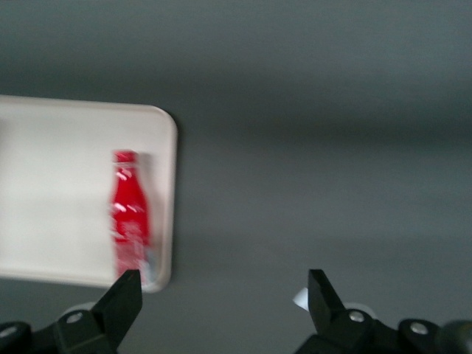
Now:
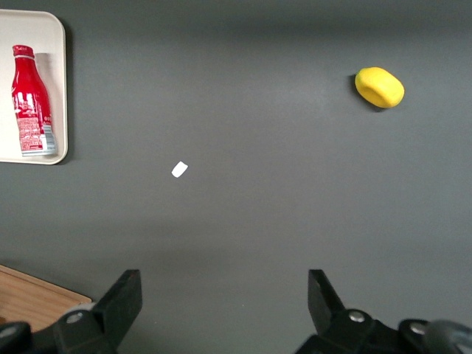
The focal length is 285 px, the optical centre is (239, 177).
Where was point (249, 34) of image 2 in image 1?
[409, 141]
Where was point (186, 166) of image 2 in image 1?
hidden
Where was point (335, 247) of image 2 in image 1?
out of view
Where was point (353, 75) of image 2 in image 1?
out of view
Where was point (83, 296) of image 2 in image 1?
out of view
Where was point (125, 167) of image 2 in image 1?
[237, 296]
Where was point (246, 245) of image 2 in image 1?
out of view
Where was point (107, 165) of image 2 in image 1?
[214, 293]
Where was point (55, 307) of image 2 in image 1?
out of view
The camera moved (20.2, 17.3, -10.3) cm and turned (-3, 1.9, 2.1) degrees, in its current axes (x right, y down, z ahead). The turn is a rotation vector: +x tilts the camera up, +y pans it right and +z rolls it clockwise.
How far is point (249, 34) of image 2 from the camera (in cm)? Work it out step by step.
In image 1: (409, 141)
Lens distortion: small
With the camera's turn undone = (409, 141) rotated by (3, -1.9, -2.1) degrees = (396, 121)
Shift in x = 396 - 249 = 147 px
Pixels from centre = 396 - 239 = 157 px
Depth = (focal length * move right - pixels from centre * move ahead) / shift = (285 * 20.2 - 157 * (-10.3)) / 147 = (5757 - (-1617.1)) / 147 = 7374.1 / 147 = 50.2 cm
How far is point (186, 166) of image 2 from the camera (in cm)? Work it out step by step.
In image 1: hidden, so can't triangulate
Depth by eye ~ 52.7 cm
